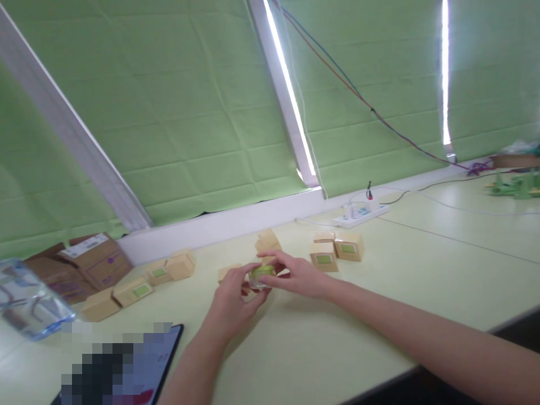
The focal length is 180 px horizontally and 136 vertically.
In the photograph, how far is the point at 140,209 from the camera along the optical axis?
760 millimetres

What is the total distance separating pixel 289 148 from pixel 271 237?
1.825 ft

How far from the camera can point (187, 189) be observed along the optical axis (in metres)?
0.813

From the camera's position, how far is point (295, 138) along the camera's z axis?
797 mm

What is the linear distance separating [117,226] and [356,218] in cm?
95.0

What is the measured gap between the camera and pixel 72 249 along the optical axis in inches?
21.64

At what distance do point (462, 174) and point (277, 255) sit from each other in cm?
114.4

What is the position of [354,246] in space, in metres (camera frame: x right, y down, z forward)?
(0.190, 0.132, 0.405)

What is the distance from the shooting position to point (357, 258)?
416 mm

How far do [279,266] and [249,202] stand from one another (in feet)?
1.694

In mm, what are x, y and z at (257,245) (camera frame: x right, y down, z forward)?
(-35, 157, 504)

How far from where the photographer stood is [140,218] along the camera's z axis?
751 mm

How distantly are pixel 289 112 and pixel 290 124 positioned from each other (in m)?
0.058

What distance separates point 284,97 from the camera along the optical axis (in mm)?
736

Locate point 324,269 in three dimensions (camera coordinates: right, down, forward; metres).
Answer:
(0.123, 0.201, 0.405)

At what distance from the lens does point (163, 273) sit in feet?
1.713

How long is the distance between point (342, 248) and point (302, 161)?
563 millimetres

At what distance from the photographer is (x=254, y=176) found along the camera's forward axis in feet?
2.732
